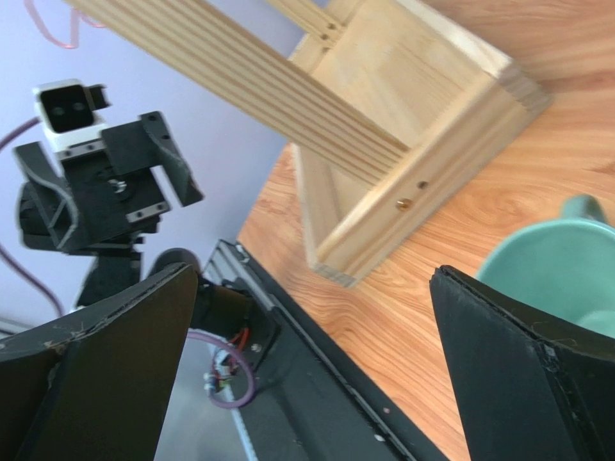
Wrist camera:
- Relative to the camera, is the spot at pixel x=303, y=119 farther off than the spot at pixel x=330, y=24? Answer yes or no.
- no
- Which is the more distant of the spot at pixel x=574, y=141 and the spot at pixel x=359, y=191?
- The more distant is the spot at pixel x=359, y=191.
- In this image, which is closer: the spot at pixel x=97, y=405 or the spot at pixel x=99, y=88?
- The spot at pixel x=97, y=405 is nearer the lens.
